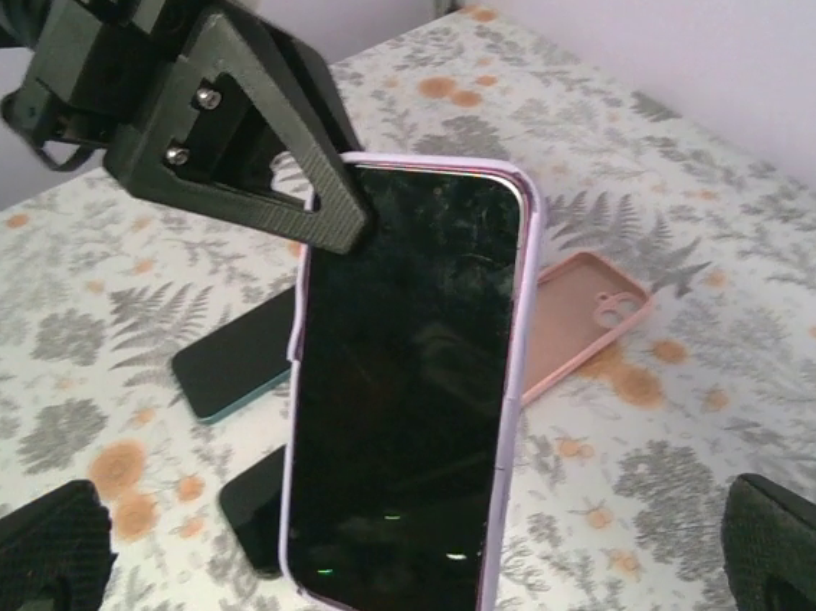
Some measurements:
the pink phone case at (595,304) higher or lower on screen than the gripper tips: Higher.
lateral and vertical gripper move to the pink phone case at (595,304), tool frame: Right: 0.129m and down: 0.132m.
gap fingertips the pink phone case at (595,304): 0.397m.
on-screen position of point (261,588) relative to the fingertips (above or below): Below.
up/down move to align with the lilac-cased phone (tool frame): Up: 0.031m.
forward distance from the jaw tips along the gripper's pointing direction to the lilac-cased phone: 0.096m.
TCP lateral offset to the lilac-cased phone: Right: 0.018m.
